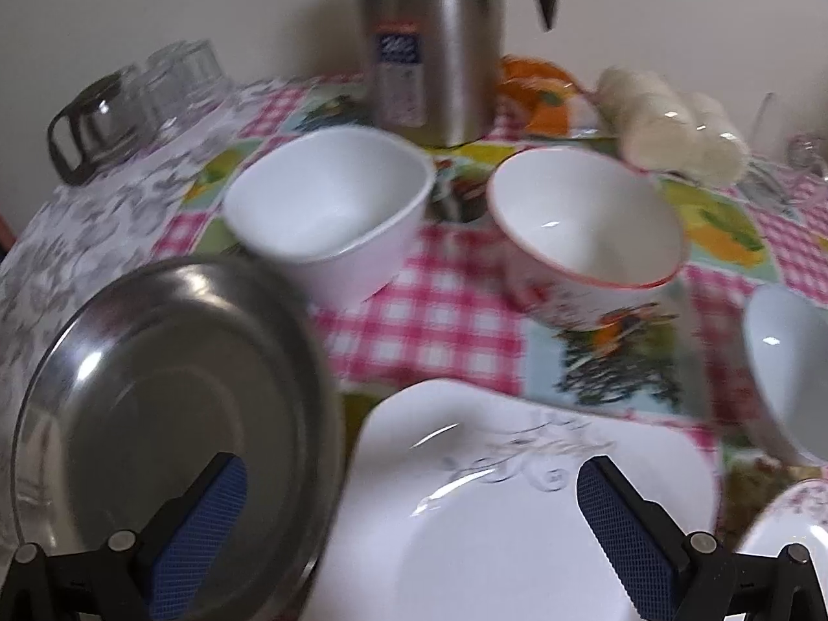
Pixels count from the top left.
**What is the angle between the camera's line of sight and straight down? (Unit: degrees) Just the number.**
35

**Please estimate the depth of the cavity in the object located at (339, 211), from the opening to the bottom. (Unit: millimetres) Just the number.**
61

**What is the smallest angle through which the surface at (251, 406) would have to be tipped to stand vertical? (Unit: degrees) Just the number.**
89

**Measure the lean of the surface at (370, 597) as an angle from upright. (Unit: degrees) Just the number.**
49

